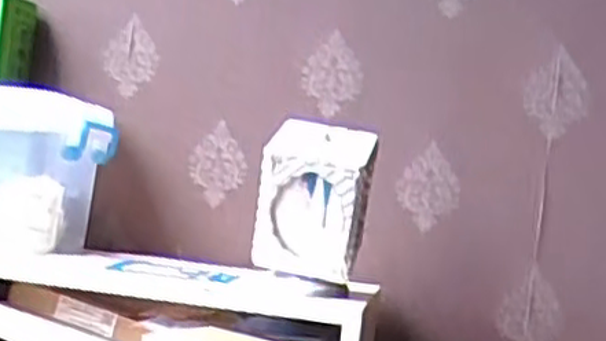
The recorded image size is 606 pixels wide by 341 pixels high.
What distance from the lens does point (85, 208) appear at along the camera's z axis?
1109 millimetres

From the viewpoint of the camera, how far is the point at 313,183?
2.835ft

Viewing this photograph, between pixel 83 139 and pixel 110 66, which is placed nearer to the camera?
pixel 83 139

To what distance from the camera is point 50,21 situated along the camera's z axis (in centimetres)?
115.9

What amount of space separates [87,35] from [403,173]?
46.5 cm

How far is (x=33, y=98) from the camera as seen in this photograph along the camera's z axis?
984 millimetres

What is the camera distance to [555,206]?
1066 millimetres

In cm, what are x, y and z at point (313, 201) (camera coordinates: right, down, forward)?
(1.1, 3.1, 87.4)

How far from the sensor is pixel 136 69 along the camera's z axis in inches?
45.42

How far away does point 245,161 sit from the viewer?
3.744 feet

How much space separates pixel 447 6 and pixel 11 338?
0.65 m

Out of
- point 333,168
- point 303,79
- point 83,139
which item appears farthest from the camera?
point 303,79

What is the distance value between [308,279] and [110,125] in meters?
0.36

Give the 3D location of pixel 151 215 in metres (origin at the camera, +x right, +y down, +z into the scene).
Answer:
(-0.208, 0.061, 1.191)

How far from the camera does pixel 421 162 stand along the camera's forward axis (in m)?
1.09

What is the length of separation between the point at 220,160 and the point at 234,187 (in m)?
0.04

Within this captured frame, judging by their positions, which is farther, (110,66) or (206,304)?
(110,66)

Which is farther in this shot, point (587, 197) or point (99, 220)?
point (99, 220)

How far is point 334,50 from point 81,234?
1.326 feet

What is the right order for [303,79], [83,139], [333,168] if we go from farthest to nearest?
1. [303,79]
2. [83,139]
3. [333,168]

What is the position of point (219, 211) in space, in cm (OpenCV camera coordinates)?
(-11.4, 5.5, 118.4)

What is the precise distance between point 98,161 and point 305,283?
351 millimetres

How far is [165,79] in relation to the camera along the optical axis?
1.14 meters
